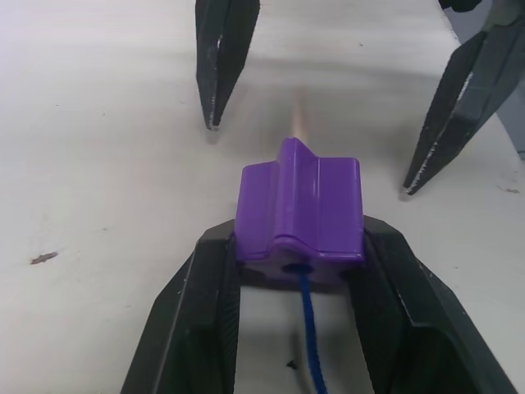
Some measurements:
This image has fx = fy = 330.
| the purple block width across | 3.2 centimeters. |
